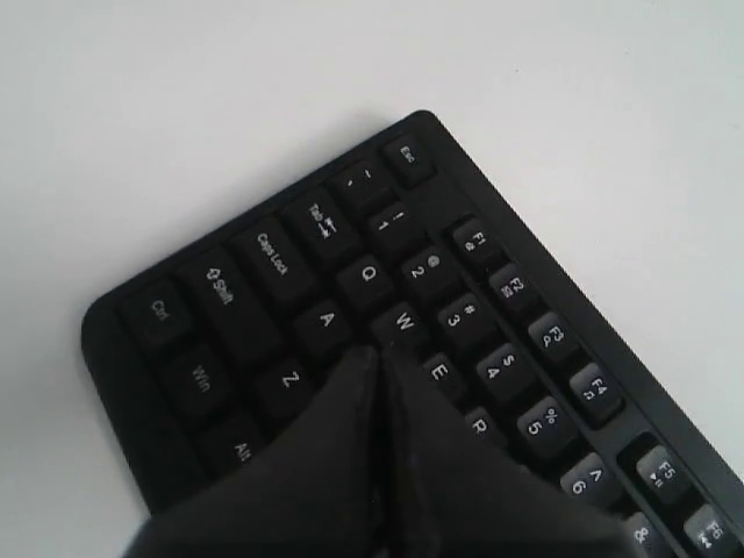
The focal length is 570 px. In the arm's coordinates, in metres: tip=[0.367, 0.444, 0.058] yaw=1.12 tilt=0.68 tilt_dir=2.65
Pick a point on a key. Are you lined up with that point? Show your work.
Key: at (549, 430)
Where the gripper would land if lowered straight down: (362, 425)
Offset right in the image ≈ 0.054 m
Offset up in the image ≈ -0.001 m
Image right, in the arm's axes = (cos(yaw), sin(yaw)) = (cos(1.12), sin(1.12)) = (0.436, 0.900)
Image up, in the arm's axes = (-sin(yaw), cos(yaw)) = (-0.900, 0.436)
Move = offset right · image right + offset up · image up = 0.054 · (0.436, 0.900) + (-0.001) · (-0.900, 0.436) = (0.024, 0.048) m
Target = tip + move = (0.367, 0.444) + (0.024, 0.048) = (0.391, 0.492) m
Distance to move = √(0.024² + 0.048²) = 0.054 m
Lined up (within 0.02 m)? 0.054 ≥ 0.02, so no
